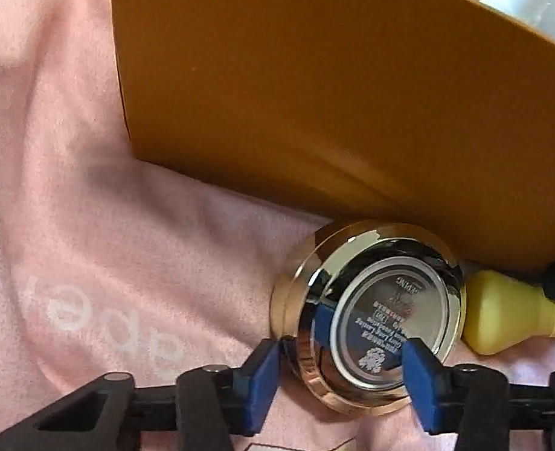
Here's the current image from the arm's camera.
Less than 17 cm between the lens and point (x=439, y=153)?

Yes.

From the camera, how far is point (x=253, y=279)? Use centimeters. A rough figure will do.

17 cm.

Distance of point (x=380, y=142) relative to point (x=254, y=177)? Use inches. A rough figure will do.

2 in.

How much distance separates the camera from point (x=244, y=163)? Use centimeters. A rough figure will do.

17 cm.

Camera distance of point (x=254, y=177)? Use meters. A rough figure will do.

0.17 m.

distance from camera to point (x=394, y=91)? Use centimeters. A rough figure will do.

12 cm.

